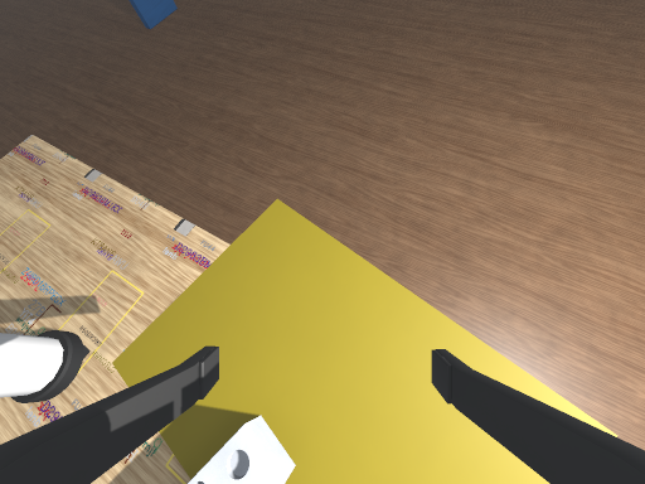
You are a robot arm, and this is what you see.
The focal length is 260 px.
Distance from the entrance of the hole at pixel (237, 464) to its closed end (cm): 0.9
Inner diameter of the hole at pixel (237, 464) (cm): 2.3
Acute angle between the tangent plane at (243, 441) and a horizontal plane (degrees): 0
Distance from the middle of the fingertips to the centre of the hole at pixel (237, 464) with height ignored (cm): 13.5
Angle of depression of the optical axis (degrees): 64
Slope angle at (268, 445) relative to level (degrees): 90
